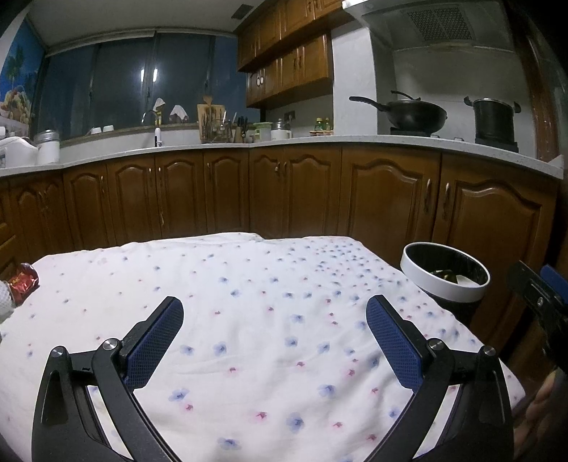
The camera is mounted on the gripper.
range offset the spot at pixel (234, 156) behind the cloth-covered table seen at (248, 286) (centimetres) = 125
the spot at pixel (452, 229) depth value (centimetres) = 59
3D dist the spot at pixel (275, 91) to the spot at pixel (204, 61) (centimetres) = 97
